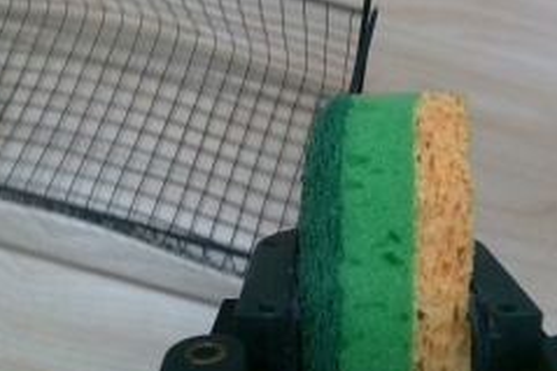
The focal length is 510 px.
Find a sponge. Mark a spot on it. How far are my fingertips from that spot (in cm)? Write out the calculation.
Where the fingertips would meet: pixel (363, 267), depth: about 11.2 cm
Sponge: pixel (383, 267), depth: about 7.4 cm
Ahead = object depth - fingertip depth = 7.4 - 11.2 = -3.8 cm
Right of the fingertips: about 0.0 cm
Down from the fingertips: about -0.2 cm
Total distance = sqrt(ahead^2 + right^2 + down^2) = sqrt((-3.8)^2 + 0.0^2 + (-0.2)^2) = 3.8 cm
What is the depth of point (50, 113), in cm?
32.0
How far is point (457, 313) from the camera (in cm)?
7.5
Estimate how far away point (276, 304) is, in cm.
8.0
